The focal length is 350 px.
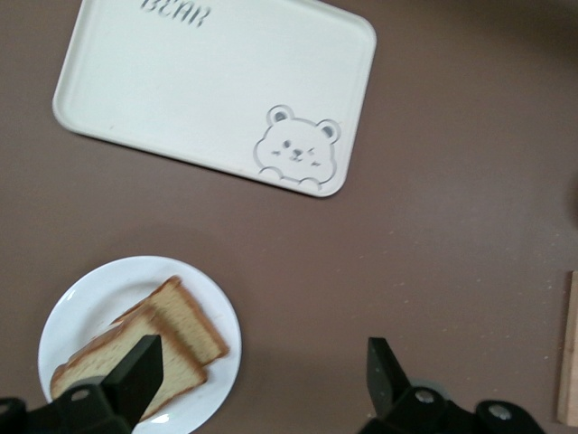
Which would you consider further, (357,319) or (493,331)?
(493,331)

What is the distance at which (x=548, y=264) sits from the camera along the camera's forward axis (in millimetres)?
557

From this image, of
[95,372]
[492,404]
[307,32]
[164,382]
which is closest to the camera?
[492,404]

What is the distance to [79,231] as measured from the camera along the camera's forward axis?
1.423ft

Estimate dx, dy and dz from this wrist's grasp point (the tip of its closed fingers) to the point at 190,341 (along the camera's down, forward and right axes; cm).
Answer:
(8.8, 25.4, -11.1)

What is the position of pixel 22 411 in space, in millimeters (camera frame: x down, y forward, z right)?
(57, 102, -79)

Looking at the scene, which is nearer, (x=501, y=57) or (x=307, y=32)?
(x=307, y=32)

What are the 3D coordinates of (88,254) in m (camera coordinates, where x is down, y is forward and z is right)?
(0.045, 0.435, -0.255)

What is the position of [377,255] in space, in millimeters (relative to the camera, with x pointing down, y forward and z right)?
(53, 505, 125)

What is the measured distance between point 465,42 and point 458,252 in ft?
1.079

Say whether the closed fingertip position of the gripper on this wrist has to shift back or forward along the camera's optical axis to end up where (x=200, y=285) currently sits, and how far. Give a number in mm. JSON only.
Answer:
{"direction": "forward", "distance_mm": 266}

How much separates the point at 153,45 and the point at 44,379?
42.6 cm

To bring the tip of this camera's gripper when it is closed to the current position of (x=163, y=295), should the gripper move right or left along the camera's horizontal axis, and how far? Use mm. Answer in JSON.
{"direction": "left", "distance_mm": 142}

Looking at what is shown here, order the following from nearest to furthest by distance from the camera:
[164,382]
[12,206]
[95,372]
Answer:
1. [95,372]
2. [164,382]
3. [12,206]

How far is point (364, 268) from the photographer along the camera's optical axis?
0.500 metres

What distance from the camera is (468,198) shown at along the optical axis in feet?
1.755

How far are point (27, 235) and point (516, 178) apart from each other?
2.291 feet

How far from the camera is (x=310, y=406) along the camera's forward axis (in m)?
0.479

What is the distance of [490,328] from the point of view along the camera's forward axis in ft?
1.751

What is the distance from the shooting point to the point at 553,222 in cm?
56.2

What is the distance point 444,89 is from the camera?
0.534 metres

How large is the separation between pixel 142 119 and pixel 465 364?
57.9cm

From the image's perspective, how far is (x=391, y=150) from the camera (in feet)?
1.688

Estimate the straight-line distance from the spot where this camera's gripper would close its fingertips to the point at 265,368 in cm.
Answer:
33.8

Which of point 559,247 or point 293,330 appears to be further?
point 559,247

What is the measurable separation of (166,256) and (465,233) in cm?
43.6

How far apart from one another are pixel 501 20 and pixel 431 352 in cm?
53.6
